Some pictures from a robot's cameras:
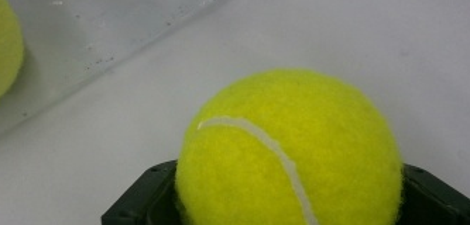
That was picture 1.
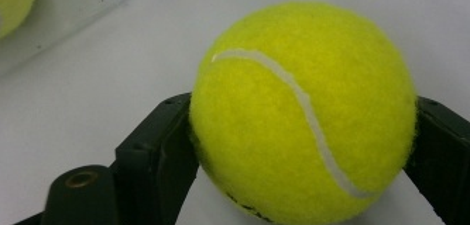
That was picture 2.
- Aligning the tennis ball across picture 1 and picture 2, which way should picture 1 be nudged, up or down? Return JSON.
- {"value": "up"}
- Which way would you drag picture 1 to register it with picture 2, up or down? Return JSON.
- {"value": "up"}
